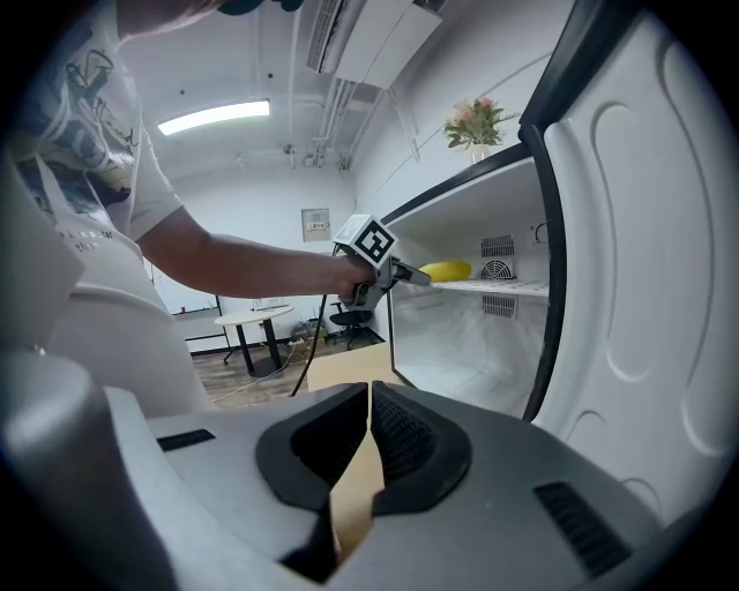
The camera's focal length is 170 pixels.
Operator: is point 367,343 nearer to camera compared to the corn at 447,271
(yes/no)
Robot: no
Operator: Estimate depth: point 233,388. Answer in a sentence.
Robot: Point 233,388 appears at a camera distance of 151.7 cm.
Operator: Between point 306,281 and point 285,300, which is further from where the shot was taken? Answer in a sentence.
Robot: Of point 285,300 and point 306,281, the one sitting further away is point 285,300.
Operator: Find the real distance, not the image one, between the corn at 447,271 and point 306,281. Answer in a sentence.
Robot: Measured in 3D, the distance from the corn at 447,271 to point 306,281 is 29.9 cm.
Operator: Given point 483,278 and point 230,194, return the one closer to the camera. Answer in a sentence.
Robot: Out of point 483,278 and point 230,194, closest to the camera is point 483,278.
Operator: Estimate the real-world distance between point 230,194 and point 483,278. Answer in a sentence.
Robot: The distance of point 230,194 from point 483,278 is about 350.4 cm.
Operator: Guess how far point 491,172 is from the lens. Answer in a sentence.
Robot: The distance between the lens and point 491,172 is 16.6 cm.
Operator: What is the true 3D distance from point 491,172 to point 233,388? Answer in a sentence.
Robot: The distance separating point 491,172 and point 233,388 is roughly 245.6 cm.
